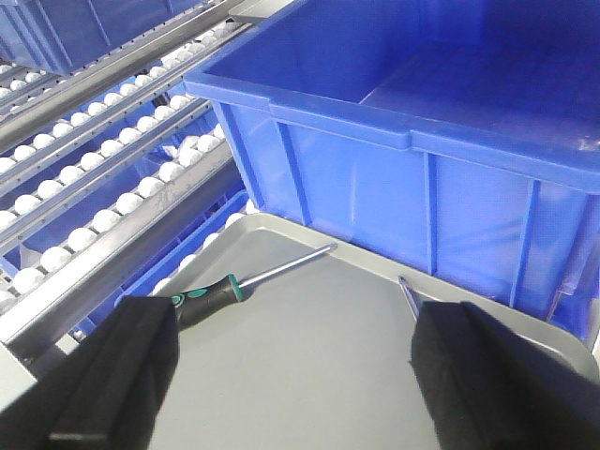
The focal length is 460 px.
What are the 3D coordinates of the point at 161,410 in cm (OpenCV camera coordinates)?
(-10.9, 16.1, 37.2)

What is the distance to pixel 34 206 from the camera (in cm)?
60.4

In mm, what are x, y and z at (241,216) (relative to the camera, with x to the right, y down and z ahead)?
(-67, 8, 539)

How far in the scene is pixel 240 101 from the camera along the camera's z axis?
0.385 metres

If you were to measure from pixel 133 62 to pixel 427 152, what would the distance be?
0.805 metres

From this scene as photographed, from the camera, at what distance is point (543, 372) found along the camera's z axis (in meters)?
0.081

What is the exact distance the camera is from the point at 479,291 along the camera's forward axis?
0.377 m

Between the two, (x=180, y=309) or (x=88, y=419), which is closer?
(x=88, y=419)

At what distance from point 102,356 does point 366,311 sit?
0.328m

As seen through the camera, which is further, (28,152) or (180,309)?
(28,152)

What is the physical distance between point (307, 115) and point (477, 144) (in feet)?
0.399

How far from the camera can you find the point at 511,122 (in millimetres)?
561

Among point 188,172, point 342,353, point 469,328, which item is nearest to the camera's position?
point 469,328

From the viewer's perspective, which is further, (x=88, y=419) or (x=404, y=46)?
(x=404, y=46)

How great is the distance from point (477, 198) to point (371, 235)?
0.410ft

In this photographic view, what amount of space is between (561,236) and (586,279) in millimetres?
63

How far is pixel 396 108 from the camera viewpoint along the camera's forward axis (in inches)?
24.75

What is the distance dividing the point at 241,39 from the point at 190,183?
192mm

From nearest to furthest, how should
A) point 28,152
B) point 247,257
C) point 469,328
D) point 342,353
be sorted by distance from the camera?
1. point 469,328
2. point 342,353
3. point 247,257
4. point 28,152

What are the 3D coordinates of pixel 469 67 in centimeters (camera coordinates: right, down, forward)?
(24.3, -20.3, 66.3)

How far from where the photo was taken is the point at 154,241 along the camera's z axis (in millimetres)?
527

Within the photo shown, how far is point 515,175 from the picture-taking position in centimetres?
28.1

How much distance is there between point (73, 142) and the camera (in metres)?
0.754
